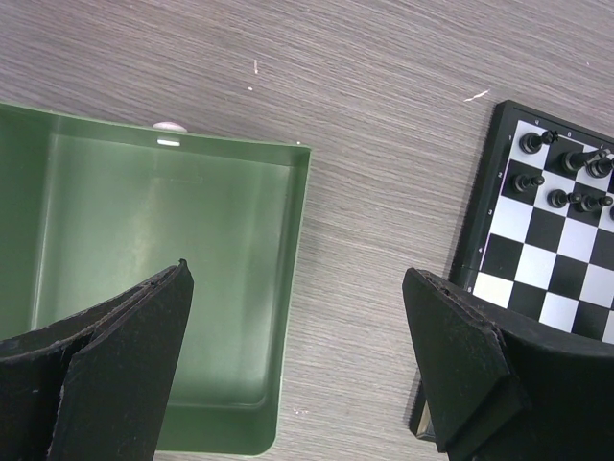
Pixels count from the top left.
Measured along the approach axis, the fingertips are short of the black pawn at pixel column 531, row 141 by 167 mm.
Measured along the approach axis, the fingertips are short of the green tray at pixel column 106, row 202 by 112 mm.
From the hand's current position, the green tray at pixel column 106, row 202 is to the left.
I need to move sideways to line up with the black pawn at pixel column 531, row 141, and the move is 186 mm to the right.
